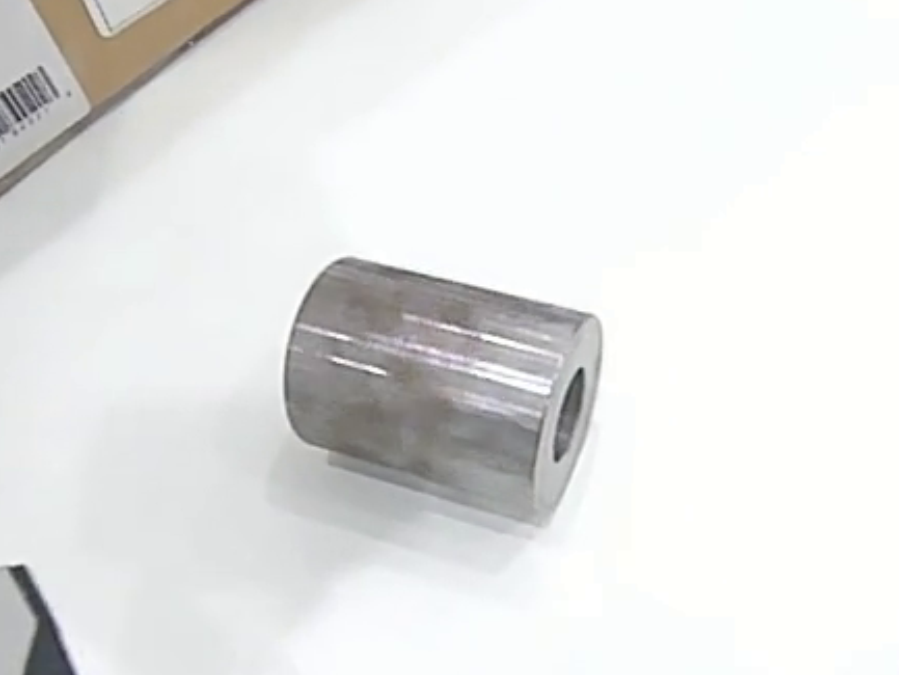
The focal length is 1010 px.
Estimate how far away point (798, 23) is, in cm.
24.0
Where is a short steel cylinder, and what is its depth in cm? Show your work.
Pixel: (449, 389)
Endpoints: (414, 487), (462, 282)
Size in the image = sqrt((462 - 414)^2 + (487 - 282)^2) = 211 px
Actual size ≈ 3.8 cm
Depth = focal length * actual size / size in the image = 1010 * 3.8 / 211 = 18.2 cm
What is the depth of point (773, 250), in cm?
21.5
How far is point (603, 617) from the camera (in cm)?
18.7
